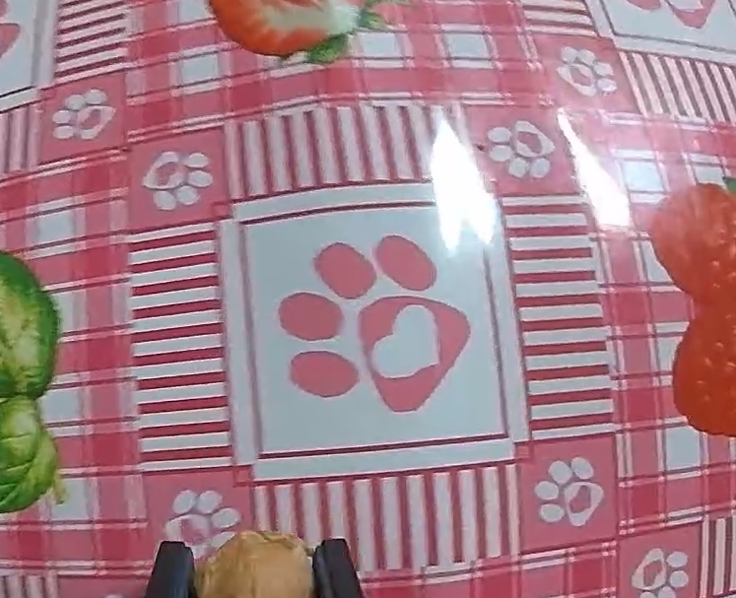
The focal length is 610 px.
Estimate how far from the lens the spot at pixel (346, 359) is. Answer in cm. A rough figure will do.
15
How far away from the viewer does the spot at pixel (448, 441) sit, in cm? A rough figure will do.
15
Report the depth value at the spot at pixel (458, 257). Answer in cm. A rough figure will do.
16
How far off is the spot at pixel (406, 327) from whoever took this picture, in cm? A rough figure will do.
15
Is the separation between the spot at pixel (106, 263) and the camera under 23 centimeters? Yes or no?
Yes.
